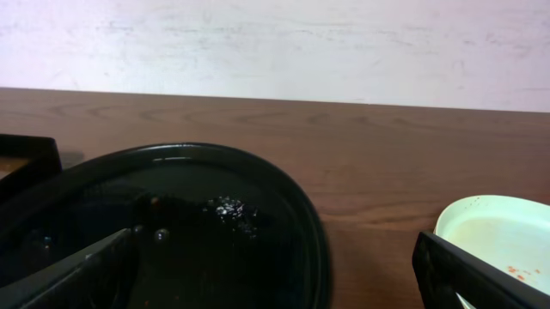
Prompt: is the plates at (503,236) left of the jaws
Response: no

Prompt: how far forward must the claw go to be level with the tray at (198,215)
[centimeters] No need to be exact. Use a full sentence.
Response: To be level with the tray at (198,215), the gripper must still advance 19cm.

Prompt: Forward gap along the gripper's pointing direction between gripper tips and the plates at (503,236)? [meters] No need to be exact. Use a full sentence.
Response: In the gripper's forward direction, the gap from the tips to the plates at (503,236) measures 0.16m.

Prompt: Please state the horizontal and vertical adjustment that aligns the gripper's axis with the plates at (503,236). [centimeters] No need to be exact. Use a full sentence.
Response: The in-plane displacement from the gripper axis to the plates at (503,236) amounts to 24cm to the right and 13cm down.

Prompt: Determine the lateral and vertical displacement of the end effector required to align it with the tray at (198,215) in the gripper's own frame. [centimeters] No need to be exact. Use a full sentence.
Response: To line the gripper up with the tray at (198,215) in its own frame, it should move 9cm to the left and 12cm down.

